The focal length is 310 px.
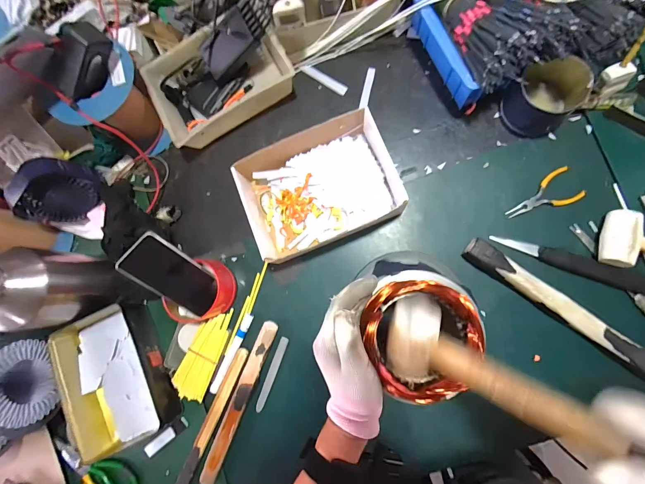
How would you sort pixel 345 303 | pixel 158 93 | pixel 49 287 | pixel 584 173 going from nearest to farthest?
1. pixel 345 303
2. pixel 49 287
3. pixel 584 173
4. pixel 158 93

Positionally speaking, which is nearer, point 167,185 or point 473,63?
point 473,63

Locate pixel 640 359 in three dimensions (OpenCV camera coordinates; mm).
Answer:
(455, 168, 450)

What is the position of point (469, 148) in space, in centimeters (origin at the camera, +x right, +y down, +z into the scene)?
(25.5, -16.3, 54.7)

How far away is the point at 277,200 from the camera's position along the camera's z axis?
1.831 feet

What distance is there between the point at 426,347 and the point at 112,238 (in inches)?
21.55

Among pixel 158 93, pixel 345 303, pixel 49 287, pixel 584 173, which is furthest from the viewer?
pixel 158 93

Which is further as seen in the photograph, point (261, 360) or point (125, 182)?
point (125, 182)

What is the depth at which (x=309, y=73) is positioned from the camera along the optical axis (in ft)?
1.959

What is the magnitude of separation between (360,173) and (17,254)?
53.6 cm

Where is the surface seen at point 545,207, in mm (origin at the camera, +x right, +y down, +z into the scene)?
(363, -56, 511)

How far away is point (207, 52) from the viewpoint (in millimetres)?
567

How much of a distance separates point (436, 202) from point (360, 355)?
13.76 inches

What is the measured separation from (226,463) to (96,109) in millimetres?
615

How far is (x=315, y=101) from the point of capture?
59.4 cm

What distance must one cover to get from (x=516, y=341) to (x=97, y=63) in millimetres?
780

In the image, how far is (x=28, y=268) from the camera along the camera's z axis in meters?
0.456

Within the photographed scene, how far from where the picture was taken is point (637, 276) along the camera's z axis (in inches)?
19.01

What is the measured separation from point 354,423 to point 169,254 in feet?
1.247

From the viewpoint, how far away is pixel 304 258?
22.14 inches

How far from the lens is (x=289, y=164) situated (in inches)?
21.92

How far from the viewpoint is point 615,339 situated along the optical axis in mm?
456

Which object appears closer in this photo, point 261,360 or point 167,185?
point 261,360
